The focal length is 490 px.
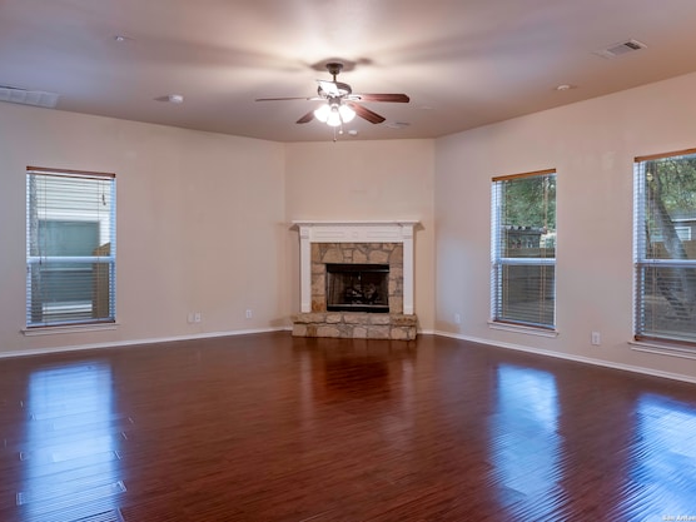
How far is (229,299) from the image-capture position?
693cm

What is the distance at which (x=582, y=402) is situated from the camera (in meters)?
3.74

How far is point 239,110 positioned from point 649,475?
506cm

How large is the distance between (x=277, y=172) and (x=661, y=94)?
4894 mm

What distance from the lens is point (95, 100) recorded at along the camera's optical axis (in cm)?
529

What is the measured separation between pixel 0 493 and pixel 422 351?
4.23m

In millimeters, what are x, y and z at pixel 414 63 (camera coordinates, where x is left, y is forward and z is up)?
(-571, 4125, 1680)

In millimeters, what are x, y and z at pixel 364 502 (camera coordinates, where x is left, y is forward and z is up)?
(-81, 2288, -1134)

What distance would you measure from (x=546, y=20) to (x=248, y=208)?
477 centimetres

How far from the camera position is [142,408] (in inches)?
146

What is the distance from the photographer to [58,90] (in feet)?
16.3

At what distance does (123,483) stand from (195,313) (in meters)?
4.27

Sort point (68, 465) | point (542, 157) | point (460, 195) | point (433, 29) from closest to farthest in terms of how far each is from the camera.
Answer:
point (68, 465) < point (433, 29) < point (542, 157) < point (460, 195)

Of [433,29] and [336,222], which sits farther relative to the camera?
[336,222]

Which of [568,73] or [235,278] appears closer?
[568,73]

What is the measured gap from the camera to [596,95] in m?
4.93

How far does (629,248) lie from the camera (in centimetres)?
478

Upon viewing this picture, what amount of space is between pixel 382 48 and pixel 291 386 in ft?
9.54

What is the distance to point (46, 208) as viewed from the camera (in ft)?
19.0

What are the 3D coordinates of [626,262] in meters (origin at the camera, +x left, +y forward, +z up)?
(-2.80, 4.80, -0.01)

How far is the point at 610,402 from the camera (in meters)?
3.73

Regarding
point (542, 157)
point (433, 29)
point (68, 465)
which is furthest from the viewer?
point (542, 157)
